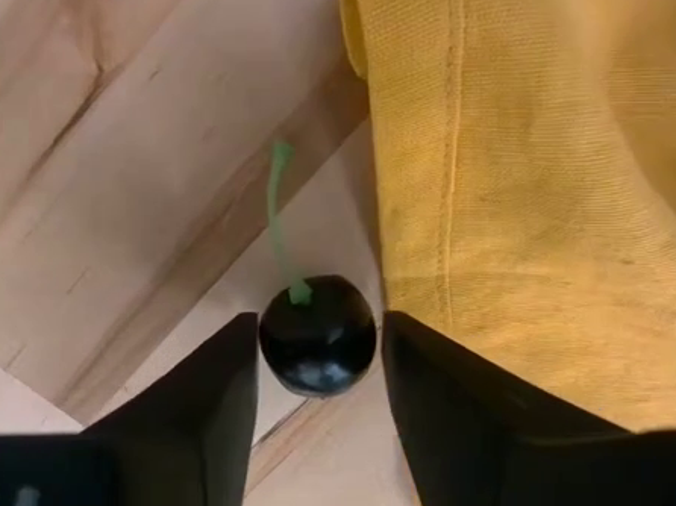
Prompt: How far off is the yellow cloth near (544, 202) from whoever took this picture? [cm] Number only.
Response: 9.0

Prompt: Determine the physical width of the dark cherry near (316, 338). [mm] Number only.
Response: 23

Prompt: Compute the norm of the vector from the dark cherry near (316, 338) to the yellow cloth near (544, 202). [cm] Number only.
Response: 5.0

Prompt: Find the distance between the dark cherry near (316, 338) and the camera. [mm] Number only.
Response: 98

